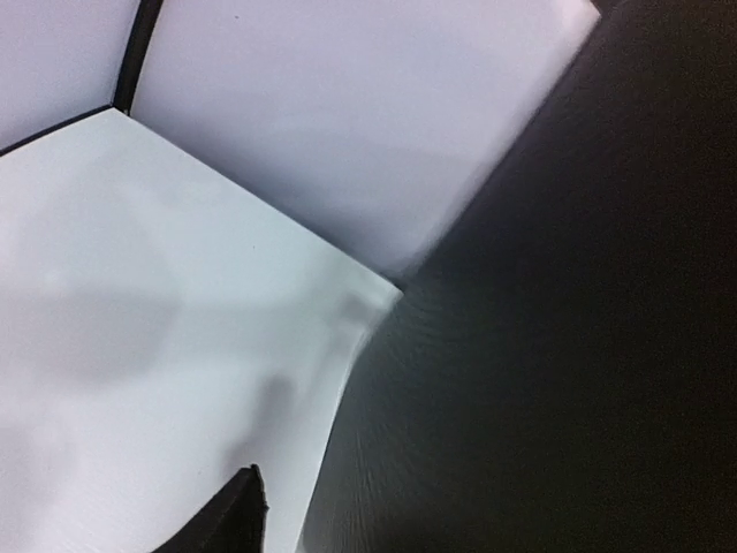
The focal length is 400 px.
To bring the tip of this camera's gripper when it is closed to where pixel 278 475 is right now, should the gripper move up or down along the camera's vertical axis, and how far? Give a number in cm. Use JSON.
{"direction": "down", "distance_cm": 13.7}

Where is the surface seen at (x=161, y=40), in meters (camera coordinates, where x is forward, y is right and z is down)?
(0.564, -0.356, -0.431)

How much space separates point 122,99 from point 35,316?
52.3 centimetres

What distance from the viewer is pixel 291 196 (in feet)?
2.19

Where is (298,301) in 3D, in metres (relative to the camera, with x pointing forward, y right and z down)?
(0.519, -0.079, 0.030)

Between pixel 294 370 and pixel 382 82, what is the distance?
16.30 inches

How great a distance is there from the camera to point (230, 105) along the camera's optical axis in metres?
0.60

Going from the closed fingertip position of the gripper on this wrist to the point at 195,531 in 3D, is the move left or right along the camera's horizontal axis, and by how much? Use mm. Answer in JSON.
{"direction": "left", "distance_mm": 34}

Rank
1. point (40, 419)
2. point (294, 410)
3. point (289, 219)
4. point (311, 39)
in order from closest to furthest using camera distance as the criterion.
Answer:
point (40, 419), point (294, 410), point (311, 39), point (289, 219)

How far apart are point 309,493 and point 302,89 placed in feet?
1.80

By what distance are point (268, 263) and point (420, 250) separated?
26.5cm

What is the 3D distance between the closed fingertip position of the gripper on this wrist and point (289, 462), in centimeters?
30.9

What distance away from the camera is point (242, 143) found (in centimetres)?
63.5

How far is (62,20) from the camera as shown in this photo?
37.5 cm

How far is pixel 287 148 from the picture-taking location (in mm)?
621

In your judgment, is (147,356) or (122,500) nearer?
(122,500)

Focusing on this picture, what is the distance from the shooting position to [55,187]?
414 millimetres

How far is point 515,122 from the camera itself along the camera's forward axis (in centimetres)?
50.8

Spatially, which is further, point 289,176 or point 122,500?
point 289,176

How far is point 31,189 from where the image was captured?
1.275 feet

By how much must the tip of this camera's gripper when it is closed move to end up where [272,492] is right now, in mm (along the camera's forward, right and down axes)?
(240, -84, 149)

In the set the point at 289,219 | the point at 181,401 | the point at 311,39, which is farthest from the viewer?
the point at 289,219

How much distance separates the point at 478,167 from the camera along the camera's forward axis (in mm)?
560

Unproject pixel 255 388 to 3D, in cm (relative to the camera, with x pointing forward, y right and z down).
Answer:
(40.0, -11.0, 11.7)

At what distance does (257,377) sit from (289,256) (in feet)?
0.69

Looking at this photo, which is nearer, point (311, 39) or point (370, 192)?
point (311, 39)

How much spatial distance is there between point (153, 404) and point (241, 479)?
30.4cm
